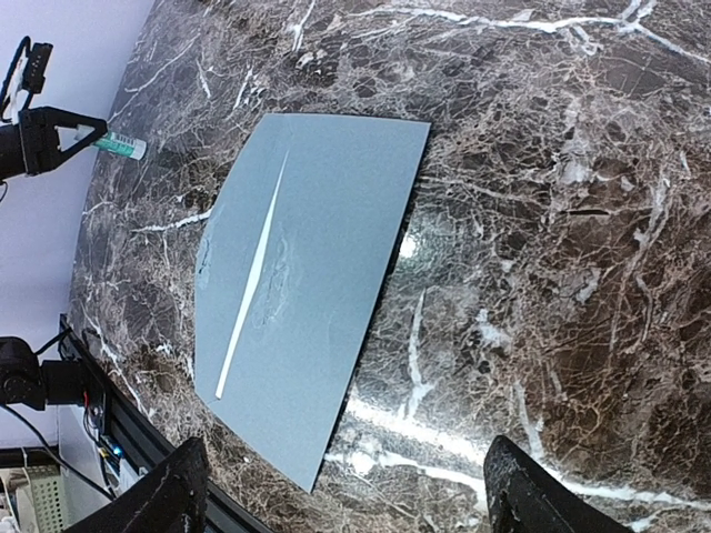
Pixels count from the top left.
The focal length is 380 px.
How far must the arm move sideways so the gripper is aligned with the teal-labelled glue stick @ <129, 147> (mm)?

left: 250mm

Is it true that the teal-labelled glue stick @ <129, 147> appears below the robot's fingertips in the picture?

no

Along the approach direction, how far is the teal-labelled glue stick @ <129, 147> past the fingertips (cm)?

33.6cm

